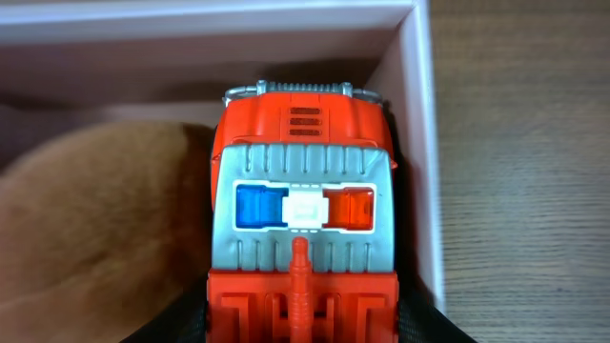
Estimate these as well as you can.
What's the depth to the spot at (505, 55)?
Measured from the camera, the spot at (505, 55) is 174 millimetres away.
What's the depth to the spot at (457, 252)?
Measured from the camera, the spot at (457, 252) is 171 millimetres away.
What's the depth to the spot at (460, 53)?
Measured from the camera, the spot at (460, 53) is 174 millimetres away.
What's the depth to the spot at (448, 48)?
Measured from the camera, the spot at (448, 48) is 175 millimetres away.
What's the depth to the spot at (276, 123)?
Measured from the camera, the spot at (276, 123) is 76 millimetres away.
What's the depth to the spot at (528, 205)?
Measured from the camera, the spot at (528, 205) is 171 millimetres away.
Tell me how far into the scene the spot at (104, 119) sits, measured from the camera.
From the lens, the spot at (104, 119) is about 170 millimetres away.
